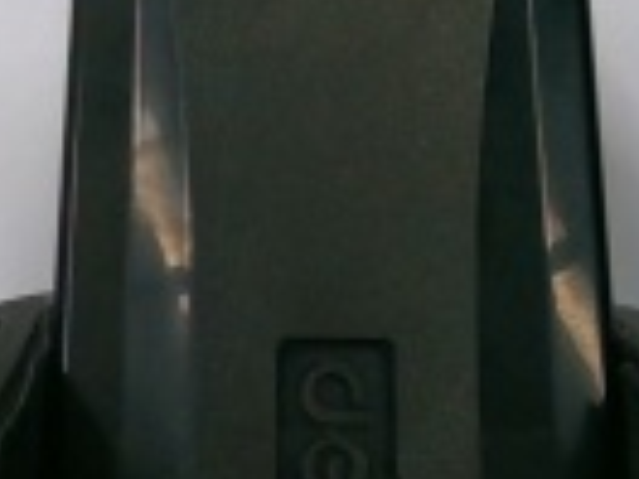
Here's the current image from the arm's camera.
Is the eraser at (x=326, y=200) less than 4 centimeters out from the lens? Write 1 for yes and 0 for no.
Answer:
0
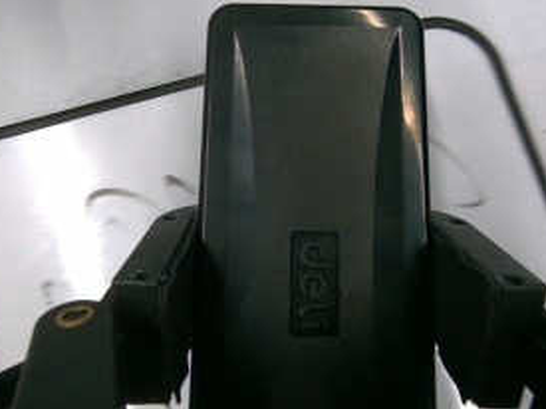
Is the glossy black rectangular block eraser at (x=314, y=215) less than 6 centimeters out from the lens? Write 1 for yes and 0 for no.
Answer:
0
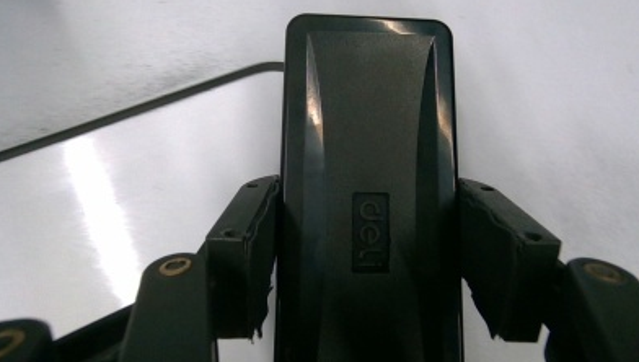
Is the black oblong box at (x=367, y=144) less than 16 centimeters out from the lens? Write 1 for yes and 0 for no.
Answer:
1
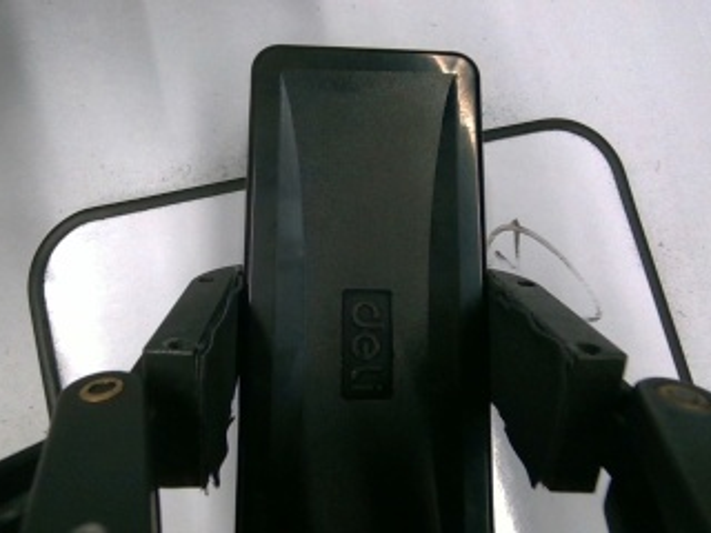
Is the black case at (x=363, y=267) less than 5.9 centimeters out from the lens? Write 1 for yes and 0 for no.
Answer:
0
